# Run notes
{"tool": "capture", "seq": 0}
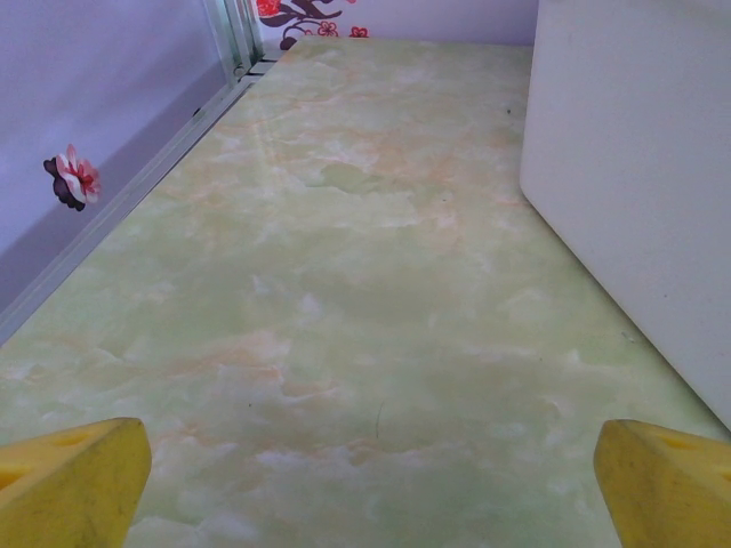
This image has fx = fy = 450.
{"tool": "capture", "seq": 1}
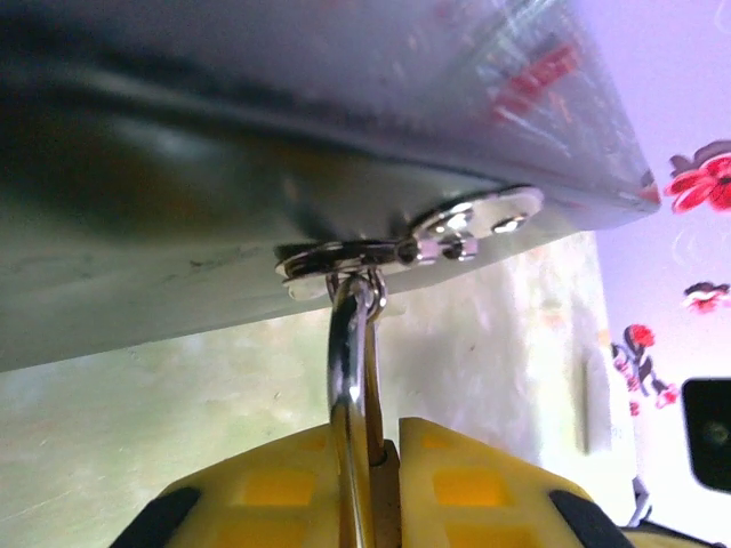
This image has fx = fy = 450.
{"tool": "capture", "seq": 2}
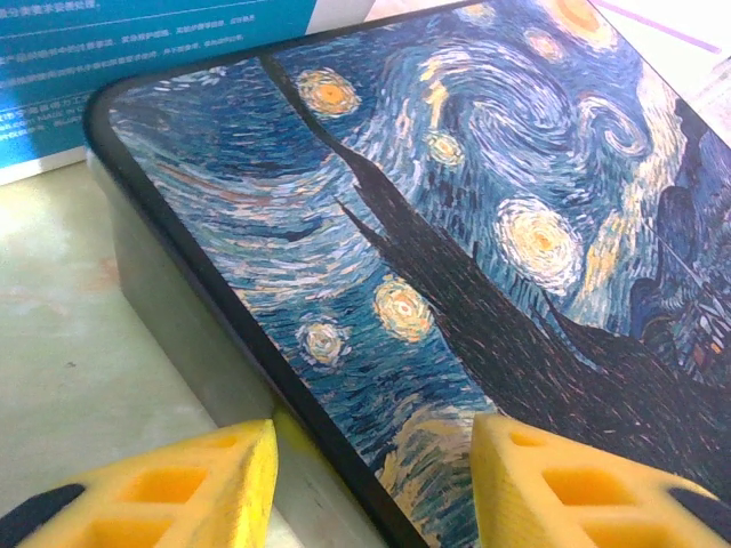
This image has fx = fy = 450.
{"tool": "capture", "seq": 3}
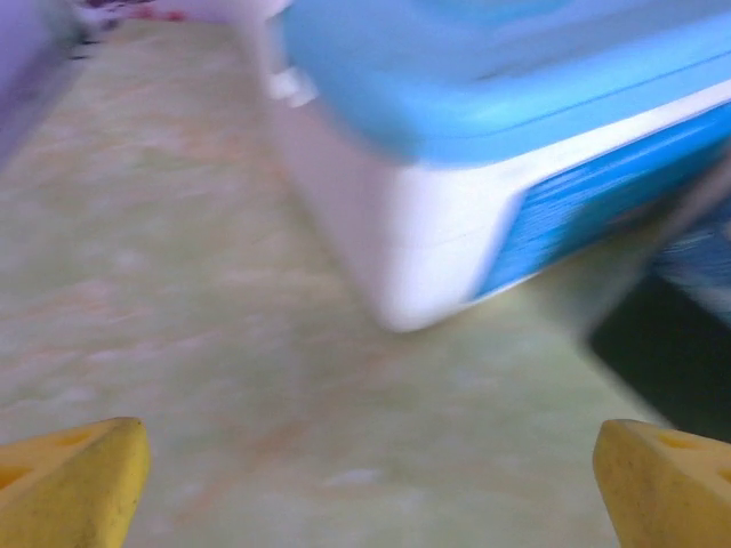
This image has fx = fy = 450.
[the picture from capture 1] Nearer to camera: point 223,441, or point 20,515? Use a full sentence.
Between point 223,441 and point 20,515, the lens is nearest to point 20,515.
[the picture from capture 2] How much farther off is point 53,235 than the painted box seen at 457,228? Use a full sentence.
Along the optical axis, point 53,235 is offset behind the painted box seen at 457,228 by 0.042 m.
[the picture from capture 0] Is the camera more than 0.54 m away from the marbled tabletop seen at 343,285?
No.
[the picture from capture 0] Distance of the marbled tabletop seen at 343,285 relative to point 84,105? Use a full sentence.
The distance of point 84,105 from the marbled tabletop seen at 343,285 is about 0.247 m.
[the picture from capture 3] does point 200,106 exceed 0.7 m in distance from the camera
No.
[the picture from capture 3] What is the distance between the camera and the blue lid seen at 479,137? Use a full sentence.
Judging by eye, the blue lid seen at 479,137 is 0.114 m from the camera.
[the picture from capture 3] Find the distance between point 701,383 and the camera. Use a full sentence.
Judging by eye, point 701,383 is 0.213 m from the camera.
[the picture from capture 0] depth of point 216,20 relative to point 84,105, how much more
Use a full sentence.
The front-to-back separation from point 84,105 back to point 216,20 is 0.109 m.
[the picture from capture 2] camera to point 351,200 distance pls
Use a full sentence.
The distance from the camera to point 351,200 is 0.107 m.
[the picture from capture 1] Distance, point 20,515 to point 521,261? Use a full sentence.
The segment joining point 20,515 and point 521,261 has a length of 0.321 m.
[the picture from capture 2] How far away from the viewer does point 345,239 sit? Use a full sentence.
Looking through the camera, point 345,239 is about 0.102 m away.
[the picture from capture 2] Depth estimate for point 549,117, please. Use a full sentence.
The estimated depth of point 549,117 from the camera is 0.153 m.
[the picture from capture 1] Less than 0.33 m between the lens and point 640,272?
No.
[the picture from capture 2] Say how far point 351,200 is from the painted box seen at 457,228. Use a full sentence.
Going straight from point 351,200 to the painted box seen at 457,228 covers 0.029 m.
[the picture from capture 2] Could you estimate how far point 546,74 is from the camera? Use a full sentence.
Looking through the camera, point 546,74 is about 0.164 m away.
